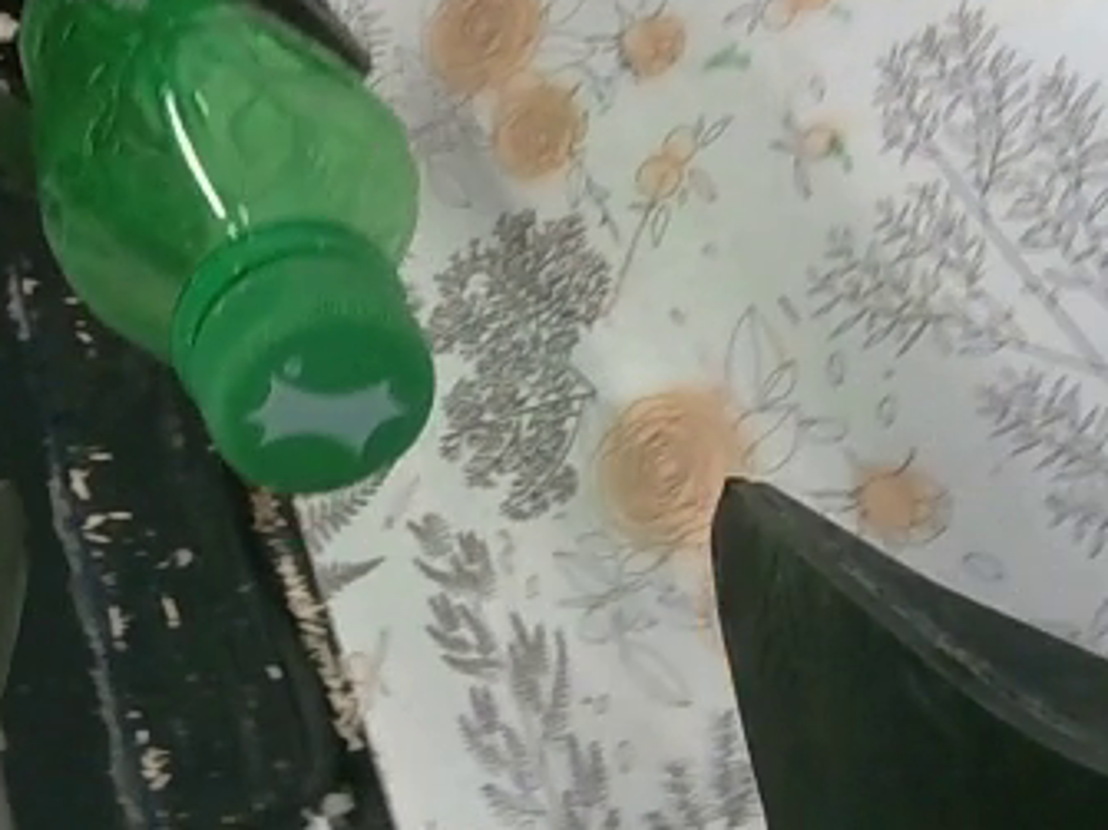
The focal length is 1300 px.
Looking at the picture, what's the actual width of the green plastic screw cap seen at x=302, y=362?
About 2.8 cm across.
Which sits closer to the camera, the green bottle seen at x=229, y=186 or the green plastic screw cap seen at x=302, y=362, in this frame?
The green plastic screw cap is closest.
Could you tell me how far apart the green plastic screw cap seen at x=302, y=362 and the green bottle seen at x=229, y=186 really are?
Straight line: 3.6 cm.
